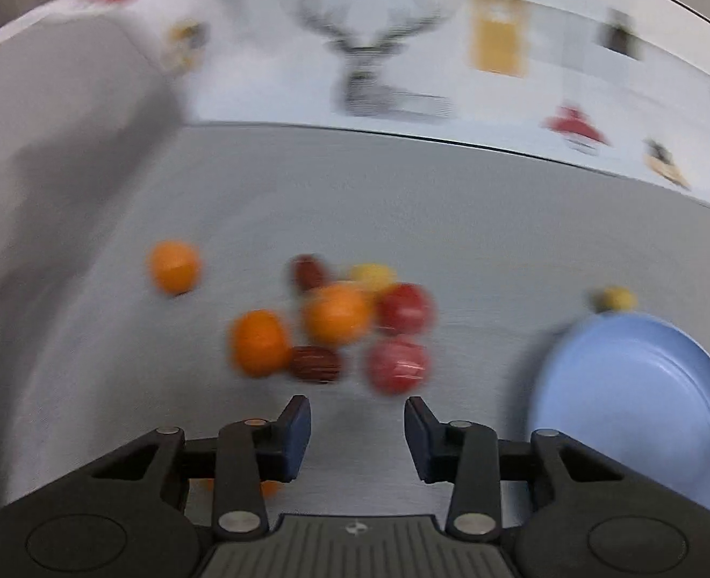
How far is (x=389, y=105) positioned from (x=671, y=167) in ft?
1.22

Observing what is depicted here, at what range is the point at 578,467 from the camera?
75mm

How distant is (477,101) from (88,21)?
40.9 cm

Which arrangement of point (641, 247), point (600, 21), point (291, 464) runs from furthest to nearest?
point (600, 21), point (641, 247), point (291, 464)

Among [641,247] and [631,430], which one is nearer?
[631,430]

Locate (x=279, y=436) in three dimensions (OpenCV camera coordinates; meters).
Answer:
(-0.020, 0.039, 0.101)

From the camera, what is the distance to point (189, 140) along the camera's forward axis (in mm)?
351

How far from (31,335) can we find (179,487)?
0.23 m

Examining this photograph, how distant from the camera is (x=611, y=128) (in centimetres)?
39.4

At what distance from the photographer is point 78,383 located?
0.688 feet

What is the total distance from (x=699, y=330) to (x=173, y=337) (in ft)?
1.35

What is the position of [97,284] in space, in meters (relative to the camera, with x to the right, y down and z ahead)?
(-0.192, -0.006, 0.253)

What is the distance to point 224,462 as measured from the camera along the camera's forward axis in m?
0.08

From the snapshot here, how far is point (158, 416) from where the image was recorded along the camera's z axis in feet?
0.67

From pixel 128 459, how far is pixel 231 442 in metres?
0.03

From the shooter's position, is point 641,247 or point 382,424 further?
point 641,247

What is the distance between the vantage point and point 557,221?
0.31 metres

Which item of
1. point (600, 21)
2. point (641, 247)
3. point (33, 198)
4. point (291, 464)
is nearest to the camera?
point (291, 464)

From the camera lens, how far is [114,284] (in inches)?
10.05

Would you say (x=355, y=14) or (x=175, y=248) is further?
(x=355, y=14)

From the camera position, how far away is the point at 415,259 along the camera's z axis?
281 millimetres

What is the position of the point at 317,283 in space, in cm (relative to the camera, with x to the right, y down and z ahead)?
(-2.3, -0.4, 25.1)

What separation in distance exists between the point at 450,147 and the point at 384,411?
26.5 cm
